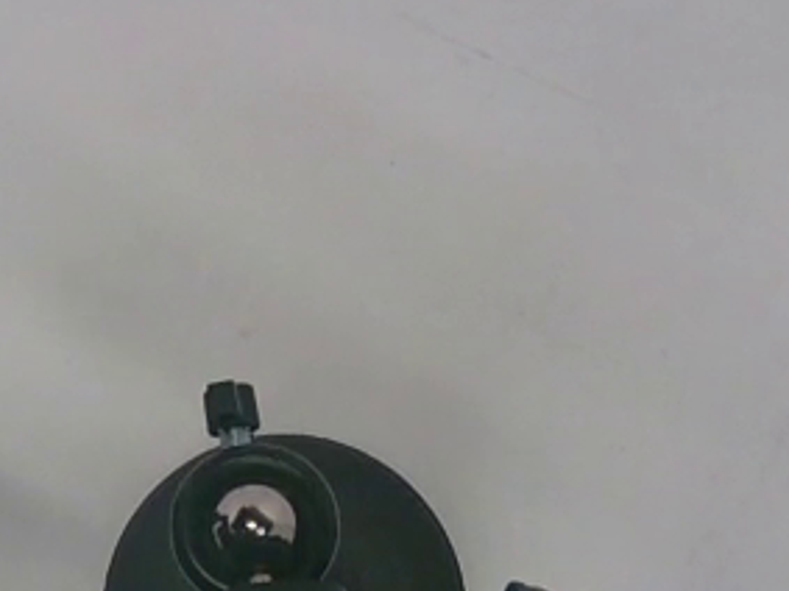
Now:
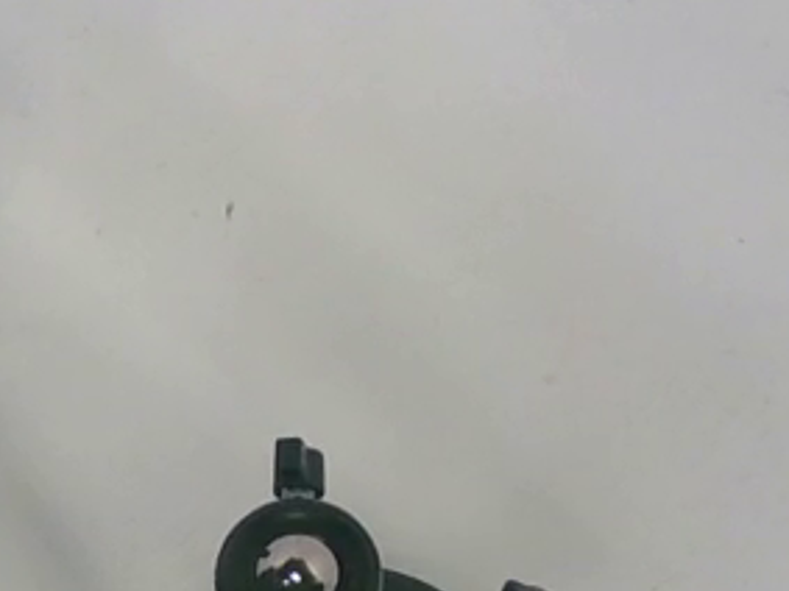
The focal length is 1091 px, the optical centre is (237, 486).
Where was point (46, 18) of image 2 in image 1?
out of view
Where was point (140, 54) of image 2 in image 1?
out of view
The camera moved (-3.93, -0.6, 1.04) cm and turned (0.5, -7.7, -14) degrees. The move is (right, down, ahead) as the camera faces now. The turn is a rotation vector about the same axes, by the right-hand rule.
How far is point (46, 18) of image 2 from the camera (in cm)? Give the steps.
Same point in image 1: out of view, so can't triangulate
Depth ≈ 45.6 cm
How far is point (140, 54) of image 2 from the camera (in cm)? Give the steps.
Same point in image 1: out of view, so can't triangulate
Depth ≈ 44.1 cm
